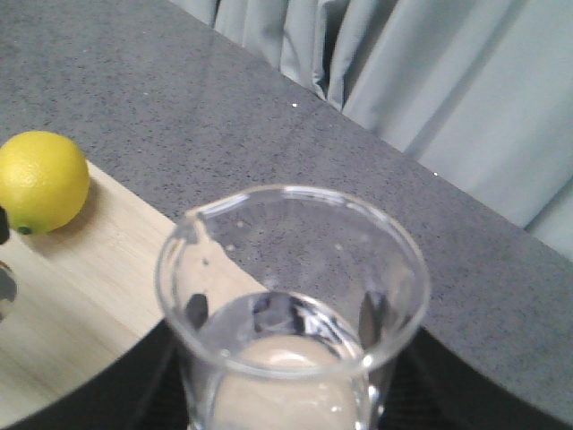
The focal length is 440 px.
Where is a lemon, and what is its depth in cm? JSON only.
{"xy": [45, 176], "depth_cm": 31.6}
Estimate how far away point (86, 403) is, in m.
0.068
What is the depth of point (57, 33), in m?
0.548
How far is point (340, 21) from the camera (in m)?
0.557
